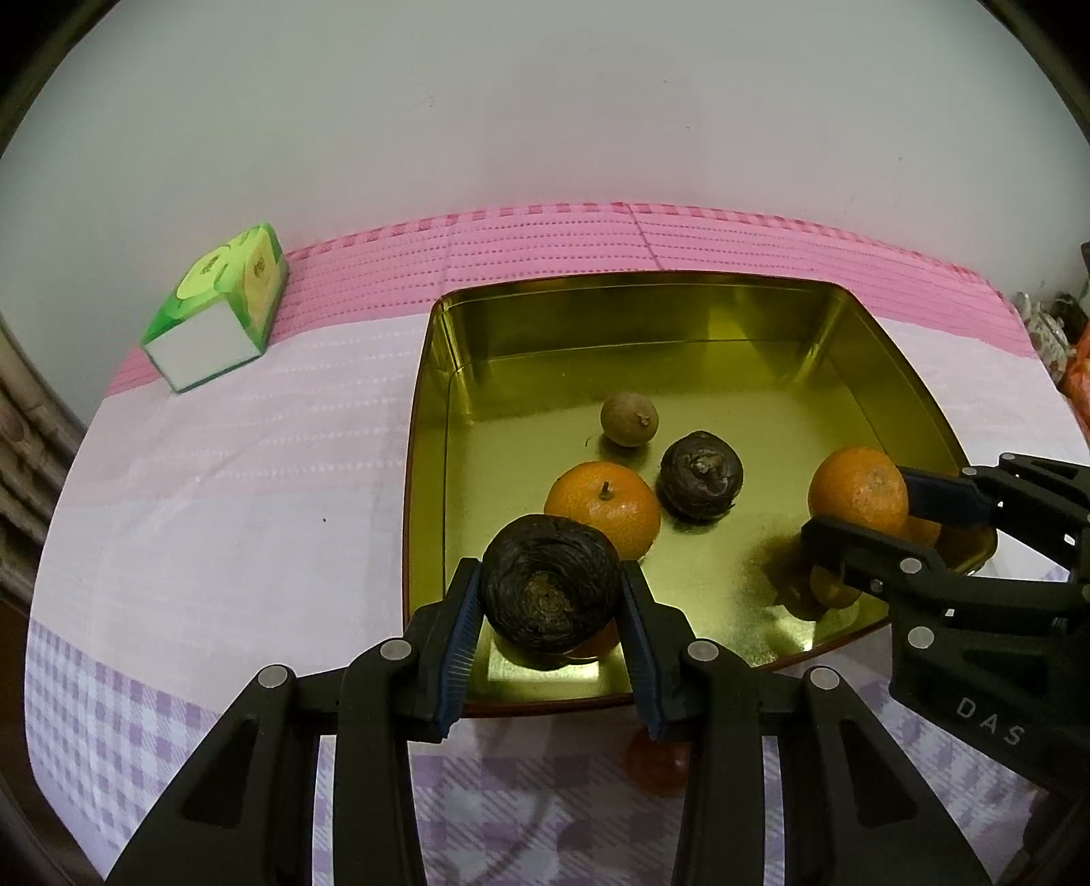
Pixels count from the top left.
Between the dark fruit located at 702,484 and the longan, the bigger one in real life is the dark fruit.
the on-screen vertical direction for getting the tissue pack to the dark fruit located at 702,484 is down
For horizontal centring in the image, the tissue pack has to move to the right.
